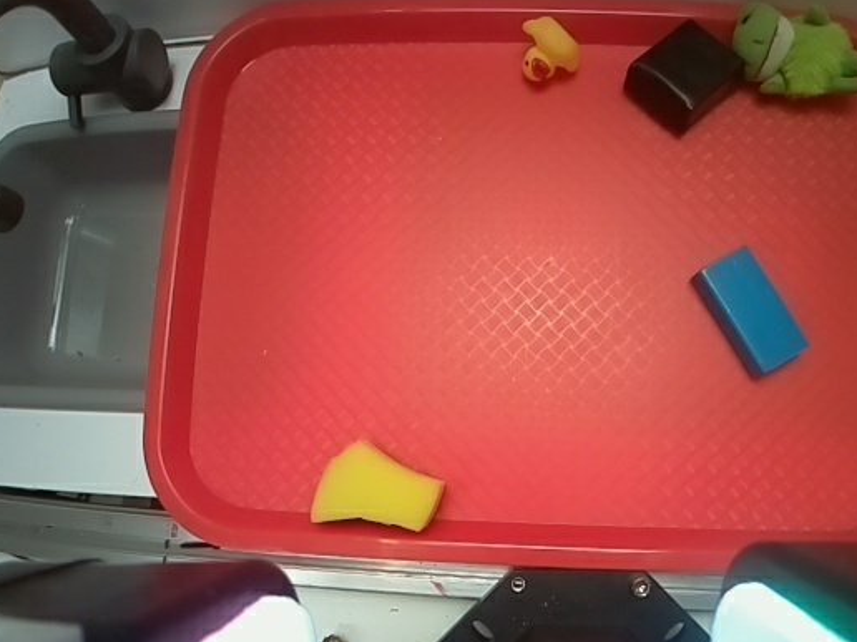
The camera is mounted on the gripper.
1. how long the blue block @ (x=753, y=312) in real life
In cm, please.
6.3
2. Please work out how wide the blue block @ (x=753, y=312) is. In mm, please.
33
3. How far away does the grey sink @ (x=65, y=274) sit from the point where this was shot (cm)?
31.5
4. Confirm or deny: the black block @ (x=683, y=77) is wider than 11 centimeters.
nope
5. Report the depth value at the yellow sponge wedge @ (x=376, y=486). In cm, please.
26.5
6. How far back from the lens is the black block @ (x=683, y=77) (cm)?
27.6
